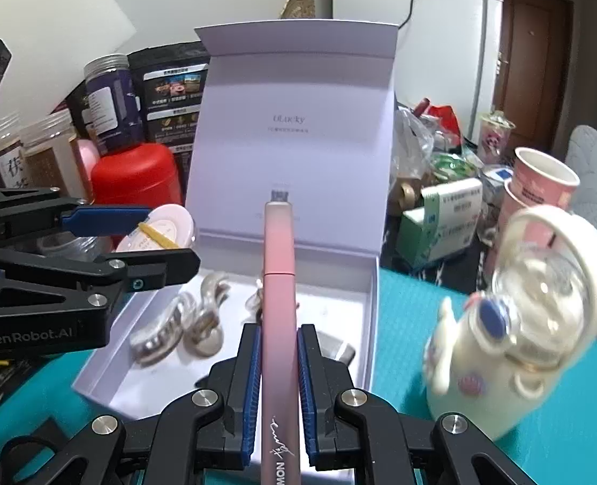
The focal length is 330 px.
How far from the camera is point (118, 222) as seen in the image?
0.175 m

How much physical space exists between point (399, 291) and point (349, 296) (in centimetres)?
6.0

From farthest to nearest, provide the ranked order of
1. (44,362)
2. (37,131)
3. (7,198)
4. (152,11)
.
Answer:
(152,11) > (44,362) > (37,131) > (7,198)

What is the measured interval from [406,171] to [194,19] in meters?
0.494

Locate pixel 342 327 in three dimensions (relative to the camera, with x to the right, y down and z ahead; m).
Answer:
(0.045, 0.086, 0.322)

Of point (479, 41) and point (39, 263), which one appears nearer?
point (39, 263)

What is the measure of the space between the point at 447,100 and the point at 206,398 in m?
0.984

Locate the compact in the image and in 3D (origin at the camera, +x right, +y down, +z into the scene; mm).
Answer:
[168,229], at (-72, -7, 172)

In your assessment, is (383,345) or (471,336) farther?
(383,345)

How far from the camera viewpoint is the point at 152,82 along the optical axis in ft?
1.151

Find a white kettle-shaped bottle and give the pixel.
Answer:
(521, 331)

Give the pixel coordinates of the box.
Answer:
(369, 309)

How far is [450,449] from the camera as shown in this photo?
54 mm

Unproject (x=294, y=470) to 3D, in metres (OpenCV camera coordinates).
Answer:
(0.000, 0.075, 0.089)

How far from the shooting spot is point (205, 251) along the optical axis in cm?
37.2

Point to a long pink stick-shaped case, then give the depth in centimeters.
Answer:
[280,347], 10.9 centimeters

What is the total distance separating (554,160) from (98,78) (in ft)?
1.797

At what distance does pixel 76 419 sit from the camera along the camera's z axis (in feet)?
0.725

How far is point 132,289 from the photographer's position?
127 mm

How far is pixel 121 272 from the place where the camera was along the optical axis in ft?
0.383

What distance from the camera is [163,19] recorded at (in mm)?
457

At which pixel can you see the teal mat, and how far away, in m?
[409, 309], 0.342 m
